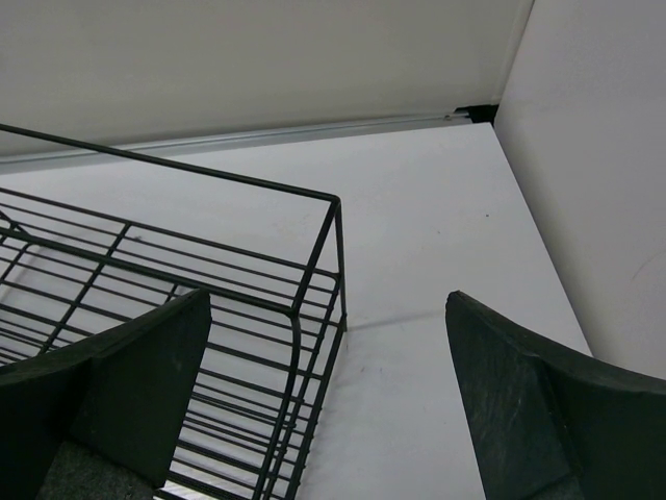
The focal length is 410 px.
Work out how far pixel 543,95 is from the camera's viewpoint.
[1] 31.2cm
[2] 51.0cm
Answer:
[2]
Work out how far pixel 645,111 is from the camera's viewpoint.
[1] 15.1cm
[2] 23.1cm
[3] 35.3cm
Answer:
[3]
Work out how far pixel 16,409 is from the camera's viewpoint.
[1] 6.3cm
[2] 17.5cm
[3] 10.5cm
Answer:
[1]
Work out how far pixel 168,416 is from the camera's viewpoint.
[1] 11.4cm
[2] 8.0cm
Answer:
[1]
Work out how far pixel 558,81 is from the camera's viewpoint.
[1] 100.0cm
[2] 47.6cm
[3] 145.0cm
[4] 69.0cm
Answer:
[2]
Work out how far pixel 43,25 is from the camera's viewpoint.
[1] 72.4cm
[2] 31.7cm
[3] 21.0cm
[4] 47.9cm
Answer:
[4]
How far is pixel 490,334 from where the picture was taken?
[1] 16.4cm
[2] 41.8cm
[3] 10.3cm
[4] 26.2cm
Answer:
[3]
